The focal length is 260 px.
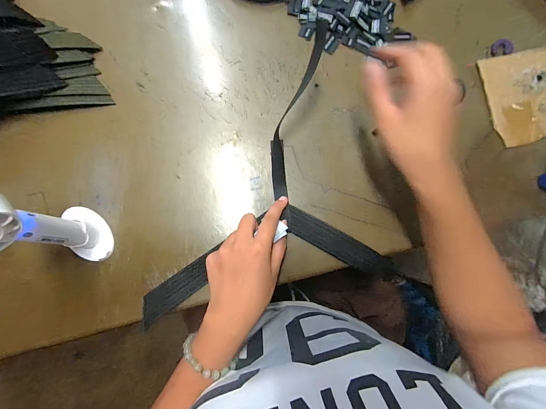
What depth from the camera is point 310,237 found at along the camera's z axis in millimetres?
332

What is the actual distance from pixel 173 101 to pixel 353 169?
0.818 ft

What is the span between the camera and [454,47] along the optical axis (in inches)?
14.91

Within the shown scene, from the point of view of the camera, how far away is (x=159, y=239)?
1.063 ft

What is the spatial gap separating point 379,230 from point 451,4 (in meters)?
0.341

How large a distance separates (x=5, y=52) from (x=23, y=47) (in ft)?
0.058

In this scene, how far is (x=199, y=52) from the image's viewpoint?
1.137 ft

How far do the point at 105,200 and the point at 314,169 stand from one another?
263 mm

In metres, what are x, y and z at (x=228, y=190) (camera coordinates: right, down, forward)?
(-0.056, -0.017, 0.333)

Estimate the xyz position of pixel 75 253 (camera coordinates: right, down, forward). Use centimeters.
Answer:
(-23.3, 5.8, 31.2)

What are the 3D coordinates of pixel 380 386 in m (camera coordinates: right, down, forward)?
(0.084, 0.142, 0.207)

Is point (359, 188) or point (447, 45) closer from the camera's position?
point (359, 188)

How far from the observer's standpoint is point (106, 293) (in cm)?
31.6

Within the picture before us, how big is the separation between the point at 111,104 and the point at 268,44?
0.220 m

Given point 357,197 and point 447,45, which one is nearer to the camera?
point 357,197

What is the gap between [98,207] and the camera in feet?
1.053

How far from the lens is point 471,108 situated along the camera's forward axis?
379 mm

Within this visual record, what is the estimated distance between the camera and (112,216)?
32.0cm

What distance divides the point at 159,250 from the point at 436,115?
324 mm

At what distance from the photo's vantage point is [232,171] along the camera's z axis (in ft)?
1.100
